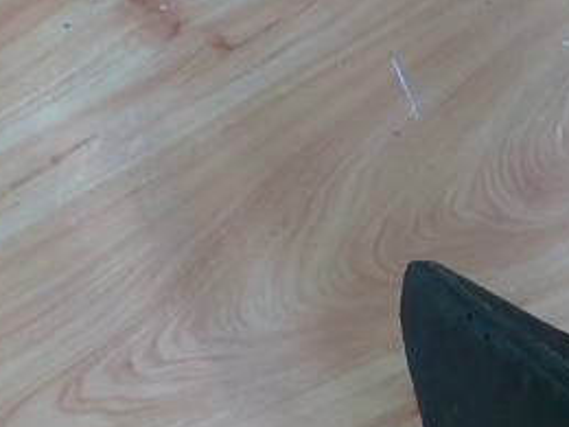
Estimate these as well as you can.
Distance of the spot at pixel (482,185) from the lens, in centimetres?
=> 30.0 centimetres
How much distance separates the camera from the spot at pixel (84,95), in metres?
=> 0.314 metres
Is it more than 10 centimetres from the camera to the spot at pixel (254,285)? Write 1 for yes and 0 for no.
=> 1
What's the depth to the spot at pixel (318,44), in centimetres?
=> 30.5 centimetres
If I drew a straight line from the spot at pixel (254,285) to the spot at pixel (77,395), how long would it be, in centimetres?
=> 7.9 centimetres
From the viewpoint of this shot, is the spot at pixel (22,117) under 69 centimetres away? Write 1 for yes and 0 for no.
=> 1
